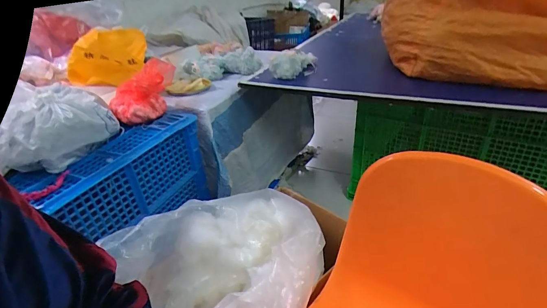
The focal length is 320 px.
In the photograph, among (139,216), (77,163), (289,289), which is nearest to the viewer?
(289,289)

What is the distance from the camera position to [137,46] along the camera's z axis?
0.855 metres

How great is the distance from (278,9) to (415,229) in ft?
4.354

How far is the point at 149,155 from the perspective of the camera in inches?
27.03

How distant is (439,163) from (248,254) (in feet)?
1.330

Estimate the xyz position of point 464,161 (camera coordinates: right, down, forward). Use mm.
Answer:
(259, 10, 430)

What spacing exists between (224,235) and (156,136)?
269 millimetres

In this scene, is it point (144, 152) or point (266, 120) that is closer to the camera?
point (144, 152)

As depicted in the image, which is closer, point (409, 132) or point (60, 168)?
point (60, 168)

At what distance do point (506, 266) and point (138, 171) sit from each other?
0.658 m

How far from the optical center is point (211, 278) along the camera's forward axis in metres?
0.643

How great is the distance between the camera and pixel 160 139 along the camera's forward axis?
0.709m

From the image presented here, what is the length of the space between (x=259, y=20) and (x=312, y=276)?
4.112 feet

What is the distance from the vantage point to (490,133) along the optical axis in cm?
91.0

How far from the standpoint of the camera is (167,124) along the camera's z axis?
749mm

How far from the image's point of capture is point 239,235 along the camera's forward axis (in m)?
0.667

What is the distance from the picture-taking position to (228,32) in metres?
1.536

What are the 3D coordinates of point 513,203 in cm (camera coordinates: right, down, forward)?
(30.7, 6.3, 40.7)

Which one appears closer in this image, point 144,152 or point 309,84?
point 144,152

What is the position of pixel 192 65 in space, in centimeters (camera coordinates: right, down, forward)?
(-25.0, -27.4, 98.4)

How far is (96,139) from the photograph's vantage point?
2.064ft

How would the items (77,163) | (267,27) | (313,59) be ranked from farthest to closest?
(267,27) > (313,59) > (77,163)

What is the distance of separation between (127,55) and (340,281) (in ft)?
2.484
